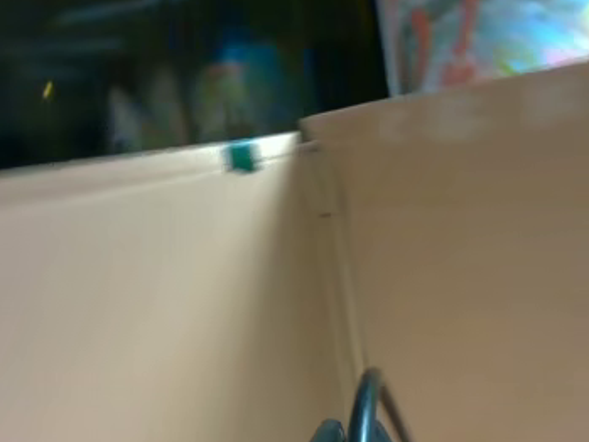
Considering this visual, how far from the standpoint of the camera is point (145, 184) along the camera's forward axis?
70.5 centimetres

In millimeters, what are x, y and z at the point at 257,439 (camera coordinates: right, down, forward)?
(-53, 323, 804)

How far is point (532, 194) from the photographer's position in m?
0.574

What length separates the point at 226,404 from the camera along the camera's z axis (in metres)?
0.773

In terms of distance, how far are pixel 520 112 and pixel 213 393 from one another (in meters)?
0.537

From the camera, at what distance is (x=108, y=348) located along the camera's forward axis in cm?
68.0

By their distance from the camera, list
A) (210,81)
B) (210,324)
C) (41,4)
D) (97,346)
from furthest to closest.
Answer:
(210,81), (41,4), (210,324), (97,346)

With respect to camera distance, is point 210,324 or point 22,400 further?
point 210,324

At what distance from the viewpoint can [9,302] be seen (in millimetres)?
618

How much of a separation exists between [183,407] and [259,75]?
1.726 m

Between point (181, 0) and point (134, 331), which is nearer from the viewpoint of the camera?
point (134, 331)

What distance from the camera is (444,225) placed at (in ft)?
2.225

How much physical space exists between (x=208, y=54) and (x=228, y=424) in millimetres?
1643

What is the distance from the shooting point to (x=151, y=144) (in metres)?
2.021

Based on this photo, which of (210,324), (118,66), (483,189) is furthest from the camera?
(118,66)

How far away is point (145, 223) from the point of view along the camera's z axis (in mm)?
705

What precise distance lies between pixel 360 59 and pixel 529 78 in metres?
2.079

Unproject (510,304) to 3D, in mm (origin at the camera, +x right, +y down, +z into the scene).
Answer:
(260, 100, 630)

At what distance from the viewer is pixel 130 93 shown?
1973 mm

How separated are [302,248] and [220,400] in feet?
0.823

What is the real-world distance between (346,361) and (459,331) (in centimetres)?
24.5

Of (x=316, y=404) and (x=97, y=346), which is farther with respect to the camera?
(x=316, y=404)

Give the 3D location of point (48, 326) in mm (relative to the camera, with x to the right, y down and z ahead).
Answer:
(-274, 119, 640)
